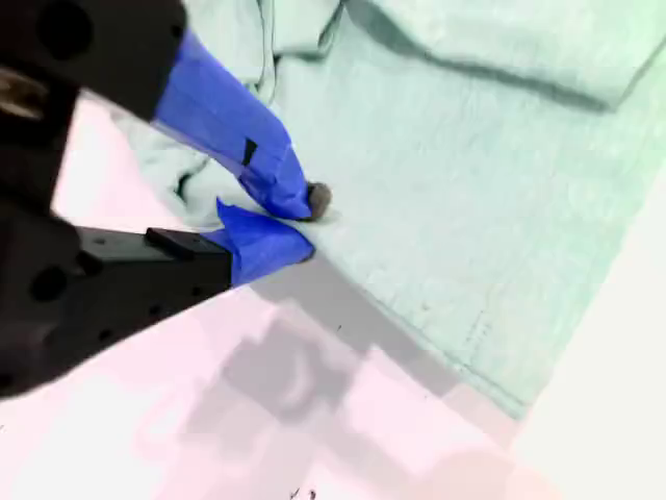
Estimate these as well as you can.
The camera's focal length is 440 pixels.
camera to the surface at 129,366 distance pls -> 21.5 cm
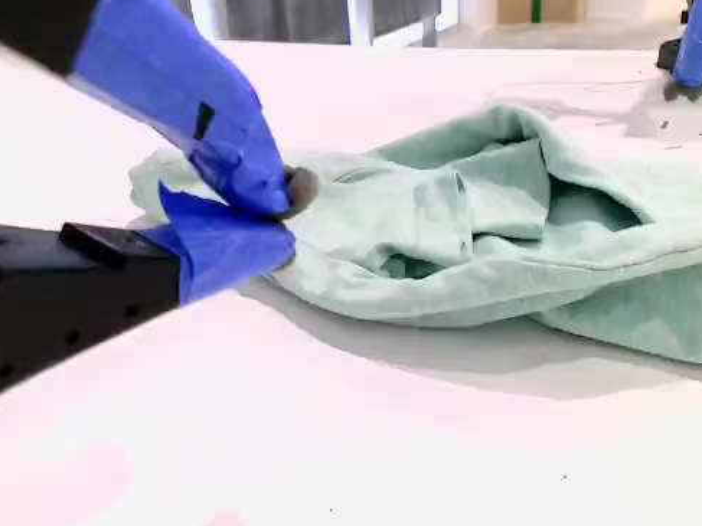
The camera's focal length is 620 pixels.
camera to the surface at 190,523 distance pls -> 14.2 cm
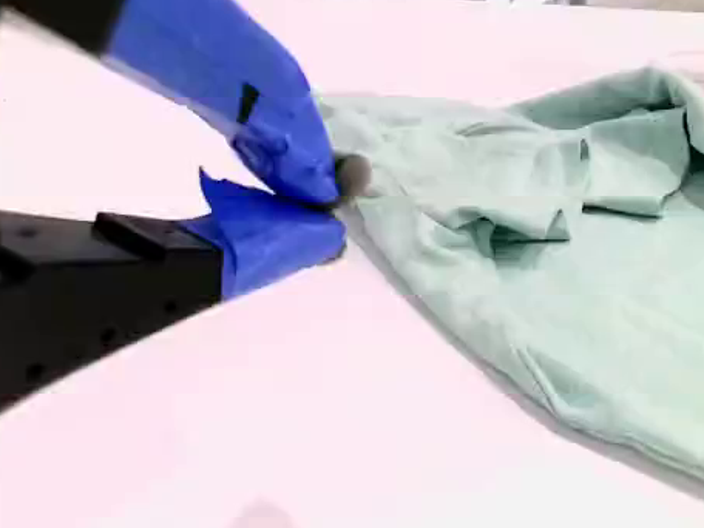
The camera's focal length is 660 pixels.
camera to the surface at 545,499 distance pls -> 14.2 cm
